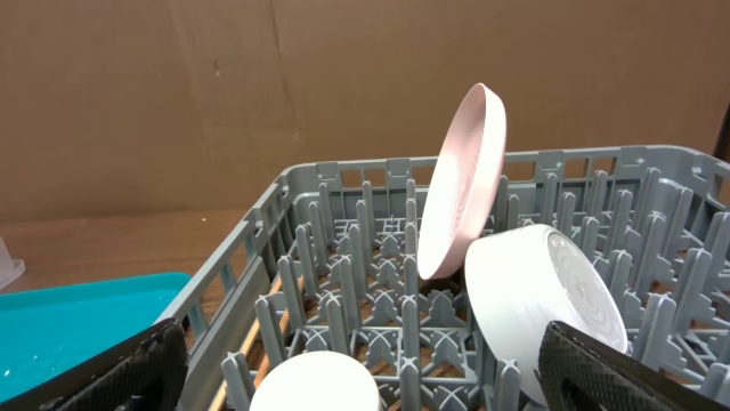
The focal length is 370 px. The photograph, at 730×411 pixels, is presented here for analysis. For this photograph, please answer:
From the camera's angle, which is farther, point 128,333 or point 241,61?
point 241,61

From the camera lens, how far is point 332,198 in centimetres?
50.7

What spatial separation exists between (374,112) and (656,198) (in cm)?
37.8

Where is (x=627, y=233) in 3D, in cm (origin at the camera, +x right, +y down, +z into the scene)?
(27.3, 3.0, 37.7)

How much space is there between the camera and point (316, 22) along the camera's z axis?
51.7 cm

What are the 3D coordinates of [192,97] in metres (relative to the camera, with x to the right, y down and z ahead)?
(-0.263, -0.165, 0.572)

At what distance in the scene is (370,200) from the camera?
0.488m

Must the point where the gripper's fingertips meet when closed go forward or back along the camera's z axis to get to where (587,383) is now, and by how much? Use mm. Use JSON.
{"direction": "back", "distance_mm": 19}

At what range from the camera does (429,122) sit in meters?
0.569

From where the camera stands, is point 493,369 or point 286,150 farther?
point 286,150

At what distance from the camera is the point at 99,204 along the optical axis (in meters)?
0.666

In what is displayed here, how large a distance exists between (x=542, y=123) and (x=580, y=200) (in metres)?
0.156

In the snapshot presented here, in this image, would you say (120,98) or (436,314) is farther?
(120,98)

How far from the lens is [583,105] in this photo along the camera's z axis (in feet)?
1.790

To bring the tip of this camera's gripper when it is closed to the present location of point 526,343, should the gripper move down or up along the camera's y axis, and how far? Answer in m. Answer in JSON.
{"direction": "down", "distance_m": 0.039}

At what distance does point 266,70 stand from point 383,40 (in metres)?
0.178

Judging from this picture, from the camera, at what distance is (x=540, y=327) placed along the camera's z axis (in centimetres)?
19.5

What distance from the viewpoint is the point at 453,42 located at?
0.518 meters

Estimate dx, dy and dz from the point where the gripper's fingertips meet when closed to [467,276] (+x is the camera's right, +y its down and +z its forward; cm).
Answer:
(6.5, 1.0, 13.4)

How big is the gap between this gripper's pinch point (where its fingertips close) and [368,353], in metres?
0.225

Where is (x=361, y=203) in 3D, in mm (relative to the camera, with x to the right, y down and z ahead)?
(-1, 0, 438)

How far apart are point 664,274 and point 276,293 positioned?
1.204 feet

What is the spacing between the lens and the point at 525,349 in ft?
0.644

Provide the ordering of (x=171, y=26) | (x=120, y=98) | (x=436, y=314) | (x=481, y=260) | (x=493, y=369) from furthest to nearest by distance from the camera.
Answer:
(x=120, y=98)
(x=171, y=26)
(x=436, y=314)
(x=493, y=369)
(x=481, y=260)

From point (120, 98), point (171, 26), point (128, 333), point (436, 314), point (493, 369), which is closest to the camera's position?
point (493, 369)

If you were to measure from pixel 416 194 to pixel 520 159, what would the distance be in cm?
13.5

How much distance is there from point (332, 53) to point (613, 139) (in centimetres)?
44.6
